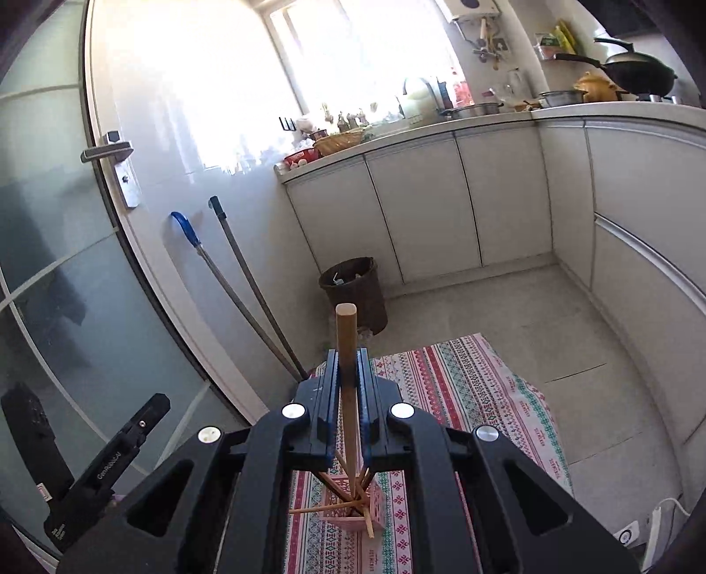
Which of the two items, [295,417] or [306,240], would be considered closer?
[295,417]

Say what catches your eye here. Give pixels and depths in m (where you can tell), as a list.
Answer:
- power strip [655,530]
- wooden chopstick [345,336]: 0.101 m
- glass door [66,265]
- holder [353,512]: 0.318 m

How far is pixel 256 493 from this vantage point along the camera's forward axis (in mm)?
44

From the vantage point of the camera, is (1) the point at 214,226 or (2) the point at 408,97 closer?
(1) the point at 214,226

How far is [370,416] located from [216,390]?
1.836 feet

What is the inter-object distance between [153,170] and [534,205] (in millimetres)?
1429

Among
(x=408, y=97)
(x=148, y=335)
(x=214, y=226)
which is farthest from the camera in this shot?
(x=408, y=97)

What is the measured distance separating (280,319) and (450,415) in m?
0.708

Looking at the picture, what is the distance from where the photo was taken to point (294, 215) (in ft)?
4.069

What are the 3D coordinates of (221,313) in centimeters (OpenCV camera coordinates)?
(-35.7, 6.0, 70.4)

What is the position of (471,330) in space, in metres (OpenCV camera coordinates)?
(0.489, 0.154, 0.999)

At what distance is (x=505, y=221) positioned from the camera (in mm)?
1061

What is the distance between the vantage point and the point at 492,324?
3.211 ft

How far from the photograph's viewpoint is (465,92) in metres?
1.192

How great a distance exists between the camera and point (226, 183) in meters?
0.813

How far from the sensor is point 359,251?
4.236 ft

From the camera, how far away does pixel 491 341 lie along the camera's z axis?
35.81 inches

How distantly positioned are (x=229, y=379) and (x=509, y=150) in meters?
1.289
